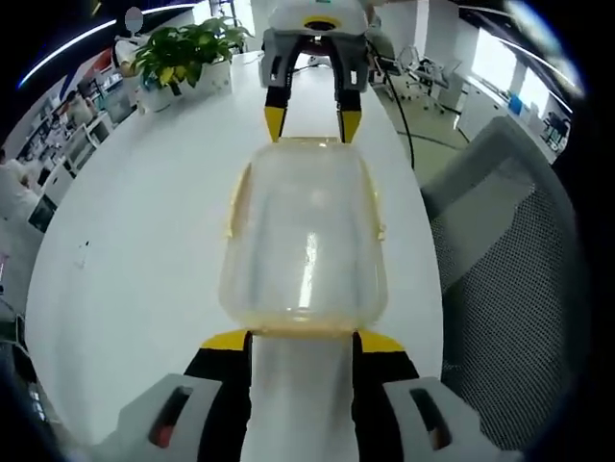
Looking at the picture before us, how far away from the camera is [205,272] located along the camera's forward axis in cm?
20.4

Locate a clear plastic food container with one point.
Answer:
(306,237)

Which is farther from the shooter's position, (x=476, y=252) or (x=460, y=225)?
(x=460, y=225)

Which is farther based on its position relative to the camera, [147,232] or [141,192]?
[141,192]

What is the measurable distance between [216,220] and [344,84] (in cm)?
21.1

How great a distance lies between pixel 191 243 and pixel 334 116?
1.147 feet

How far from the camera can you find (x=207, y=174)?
284 mm

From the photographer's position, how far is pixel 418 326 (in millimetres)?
168

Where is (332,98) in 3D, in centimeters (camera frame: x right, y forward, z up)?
(6.8, 41.5, 34.5)

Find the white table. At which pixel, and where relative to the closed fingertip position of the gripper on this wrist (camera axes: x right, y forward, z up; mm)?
(135,260), offset (-235, 89, 20)

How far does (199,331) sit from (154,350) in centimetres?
7.2

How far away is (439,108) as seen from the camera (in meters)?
2.269

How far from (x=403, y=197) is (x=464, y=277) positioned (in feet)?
0.440

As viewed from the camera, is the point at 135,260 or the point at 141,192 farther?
the point at 141,192

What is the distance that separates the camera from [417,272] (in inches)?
7.75

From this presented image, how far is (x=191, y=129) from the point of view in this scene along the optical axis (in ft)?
1.237

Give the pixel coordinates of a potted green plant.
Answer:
(188, 53)

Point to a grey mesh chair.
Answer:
(519, 279)

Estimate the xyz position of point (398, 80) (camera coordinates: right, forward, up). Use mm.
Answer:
(1771, 2673, 2986)

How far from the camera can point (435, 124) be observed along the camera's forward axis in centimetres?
195.9

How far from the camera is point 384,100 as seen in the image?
86.97 inches
